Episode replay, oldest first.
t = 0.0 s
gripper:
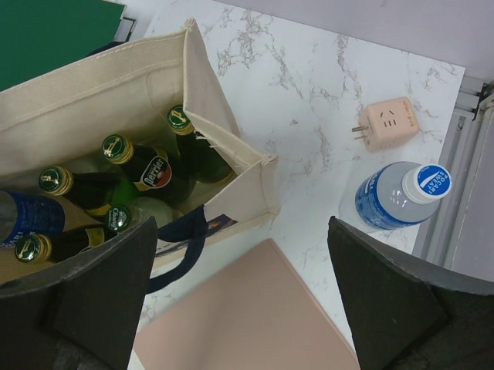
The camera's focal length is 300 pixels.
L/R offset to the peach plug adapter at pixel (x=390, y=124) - right 0.198 m
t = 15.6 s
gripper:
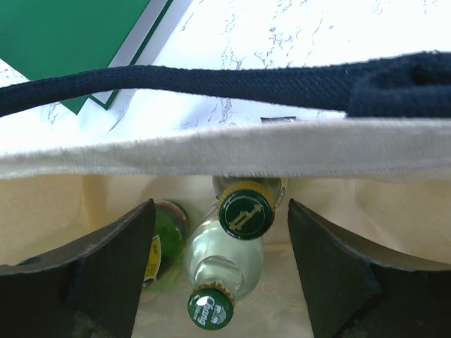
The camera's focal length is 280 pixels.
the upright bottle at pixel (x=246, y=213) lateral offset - right 0.012 m
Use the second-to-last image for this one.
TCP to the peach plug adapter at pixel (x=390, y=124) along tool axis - 0.242 m
